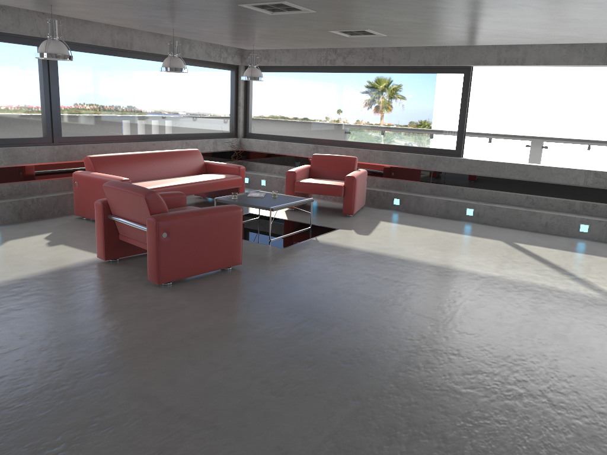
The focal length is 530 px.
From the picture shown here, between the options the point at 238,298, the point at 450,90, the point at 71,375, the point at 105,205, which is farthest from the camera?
the point at 450,90

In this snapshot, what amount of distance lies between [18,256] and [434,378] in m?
4.49

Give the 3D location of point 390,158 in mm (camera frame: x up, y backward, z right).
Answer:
(1246, -9486, 1567)

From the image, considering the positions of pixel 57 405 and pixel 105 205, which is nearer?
pixel 57 405

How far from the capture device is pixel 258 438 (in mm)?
2742

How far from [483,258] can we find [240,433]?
447 cm

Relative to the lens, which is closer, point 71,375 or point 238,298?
point 71,375

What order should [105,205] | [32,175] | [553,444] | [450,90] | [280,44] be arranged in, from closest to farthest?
[553,444] < [105,205] < [32,175] < [280,44] < [450,90]

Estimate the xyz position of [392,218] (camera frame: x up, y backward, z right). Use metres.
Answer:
(0.15, -8.49, 1.44)

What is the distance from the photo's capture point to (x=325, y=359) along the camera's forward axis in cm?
363

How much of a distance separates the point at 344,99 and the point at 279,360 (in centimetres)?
728

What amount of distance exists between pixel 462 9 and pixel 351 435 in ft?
13.0

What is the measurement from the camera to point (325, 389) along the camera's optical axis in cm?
325

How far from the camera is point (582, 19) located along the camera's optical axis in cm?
508

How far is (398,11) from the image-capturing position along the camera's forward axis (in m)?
5.13

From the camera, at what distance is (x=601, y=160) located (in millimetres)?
9856

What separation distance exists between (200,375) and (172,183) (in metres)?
4.67

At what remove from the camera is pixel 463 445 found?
9.06 ft

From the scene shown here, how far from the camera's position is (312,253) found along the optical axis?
622 cm

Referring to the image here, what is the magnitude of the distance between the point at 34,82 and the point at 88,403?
19.6 ft

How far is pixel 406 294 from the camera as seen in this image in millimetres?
4989

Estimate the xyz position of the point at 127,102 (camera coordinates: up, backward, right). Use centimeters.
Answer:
(209, -883, -295)

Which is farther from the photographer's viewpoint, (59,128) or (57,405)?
(59,128)
